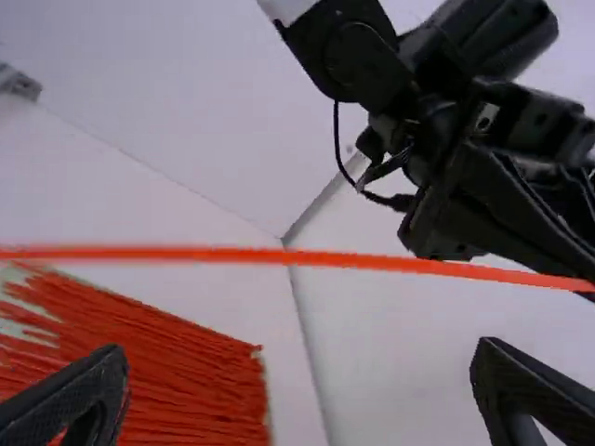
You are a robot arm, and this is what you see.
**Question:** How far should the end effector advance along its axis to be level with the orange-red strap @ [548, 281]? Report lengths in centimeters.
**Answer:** 4.9

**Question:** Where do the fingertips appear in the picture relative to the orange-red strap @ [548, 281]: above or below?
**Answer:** Below.

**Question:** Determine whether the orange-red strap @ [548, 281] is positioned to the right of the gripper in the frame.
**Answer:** Yes.

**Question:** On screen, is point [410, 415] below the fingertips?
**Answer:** Yes.

